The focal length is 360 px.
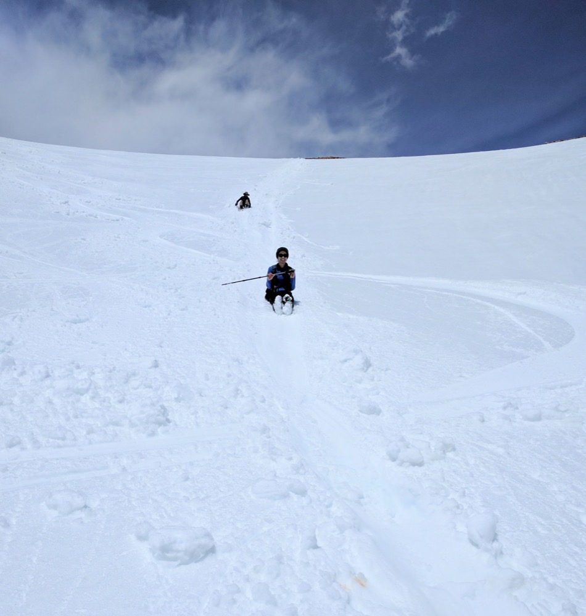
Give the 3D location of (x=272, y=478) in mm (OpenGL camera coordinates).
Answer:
(-149, -1233, -2609)

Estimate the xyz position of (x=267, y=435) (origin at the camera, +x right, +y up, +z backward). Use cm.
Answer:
(-22, -107, -305)

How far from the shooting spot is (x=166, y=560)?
205 cm

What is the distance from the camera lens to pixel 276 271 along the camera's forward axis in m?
6.43

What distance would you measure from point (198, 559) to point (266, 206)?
13480 millimetres

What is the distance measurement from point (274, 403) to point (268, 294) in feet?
10.1

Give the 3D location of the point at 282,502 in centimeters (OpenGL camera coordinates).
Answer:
(-7, -131, -243)

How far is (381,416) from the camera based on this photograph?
3.37 meters

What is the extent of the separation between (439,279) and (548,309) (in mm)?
2034

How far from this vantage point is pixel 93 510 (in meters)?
2.32

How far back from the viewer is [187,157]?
26891mm

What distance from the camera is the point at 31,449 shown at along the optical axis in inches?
109

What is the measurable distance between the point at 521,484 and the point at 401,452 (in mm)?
821

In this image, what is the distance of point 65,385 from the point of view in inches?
135

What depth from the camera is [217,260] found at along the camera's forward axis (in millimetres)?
8656

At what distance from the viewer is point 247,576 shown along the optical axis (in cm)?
196

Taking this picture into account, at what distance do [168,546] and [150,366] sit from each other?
2.20 m
